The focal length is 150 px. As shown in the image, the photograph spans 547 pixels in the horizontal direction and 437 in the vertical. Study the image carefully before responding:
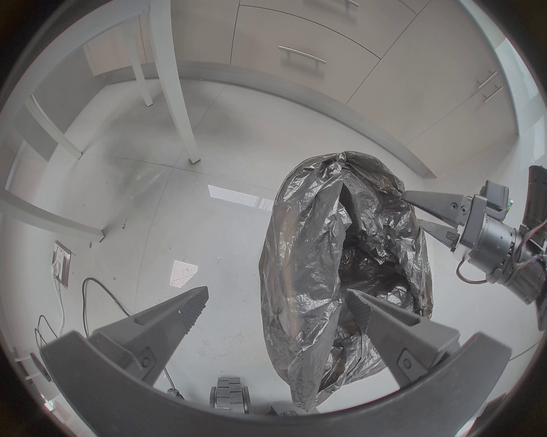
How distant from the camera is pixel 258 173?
0.398 meters

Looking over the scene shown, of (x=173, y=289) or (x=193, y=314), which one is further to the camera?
(x=173, y=289)

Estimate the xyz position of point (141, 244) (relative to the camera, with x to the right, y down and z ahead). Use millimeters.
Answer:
(-314, 63, 274)

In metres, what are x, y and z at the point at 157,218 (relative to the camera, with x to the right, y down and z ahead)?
(-0.281, 0.001, 0.299)

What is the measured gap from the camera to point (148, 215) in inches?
11.57

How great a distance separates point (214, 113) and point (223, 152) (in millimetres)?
182

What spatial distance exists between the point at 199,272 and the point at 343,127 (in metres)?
0.787

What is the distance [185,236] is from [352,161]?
34.9 cm

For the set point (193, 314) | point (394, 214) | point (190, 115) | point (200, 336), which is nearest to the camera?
point (193, 314)

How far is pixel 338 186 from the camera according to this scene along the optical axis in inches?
4.04

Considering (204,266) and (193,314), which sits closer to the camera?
(193,314)

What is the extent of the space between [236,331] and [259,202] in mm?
320

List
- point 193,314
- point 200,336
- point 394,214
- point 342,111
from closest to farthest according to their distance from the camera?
point 193,314, point 394,214, point 200,336, point 342,111

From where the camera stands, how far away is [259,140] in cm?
43.0

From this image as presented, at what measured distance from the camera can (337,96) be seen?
1.405 feet

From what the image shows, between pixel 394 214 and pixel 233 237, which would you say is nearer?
pixel 394 214

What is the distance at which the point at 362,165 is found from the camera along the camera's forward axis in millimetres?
132

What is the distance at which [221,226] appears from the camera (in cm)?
33.7

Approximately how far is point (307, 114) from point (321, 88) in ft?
0.424

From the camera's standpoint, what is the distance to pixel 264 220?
36.9 cm

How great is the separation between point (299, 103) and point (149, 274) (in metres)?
0.800

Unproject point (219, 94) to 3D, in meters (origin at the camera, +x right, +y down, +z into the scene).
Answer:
(-0.213, -0.486, 0.448)

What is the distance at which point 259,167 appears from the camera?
0.405 m
